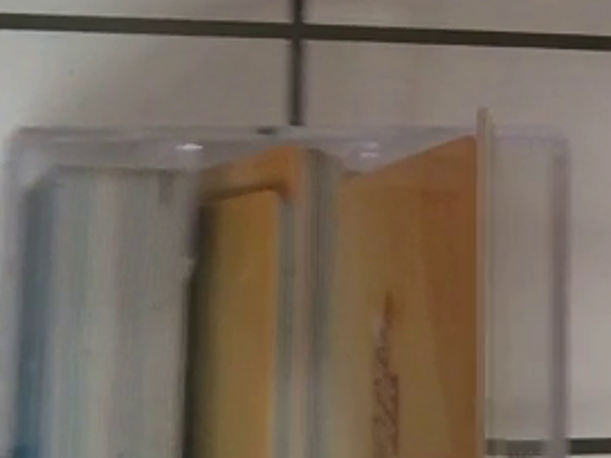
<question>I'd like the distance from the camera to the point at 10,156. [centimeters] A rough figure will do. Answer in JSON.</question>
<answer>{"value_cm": 22}</answer>
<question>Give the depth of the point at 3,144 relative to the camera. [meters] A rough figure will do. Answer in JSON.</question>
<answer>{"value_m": 0.22}</answer>
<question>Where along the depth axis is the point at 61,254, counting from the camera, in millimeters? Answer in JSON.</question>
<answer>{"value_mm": 160}</answer>
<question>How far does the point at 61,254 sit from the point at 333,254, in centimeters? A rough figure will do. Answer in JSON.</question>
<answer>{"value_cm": 5}</answer>
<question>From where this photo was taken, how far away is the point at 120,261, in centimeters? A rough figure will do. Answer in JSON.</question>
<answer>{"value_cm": 16}</answer>
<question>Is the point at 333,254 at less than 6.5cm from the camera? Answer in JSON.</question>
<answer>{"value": false}</answer>
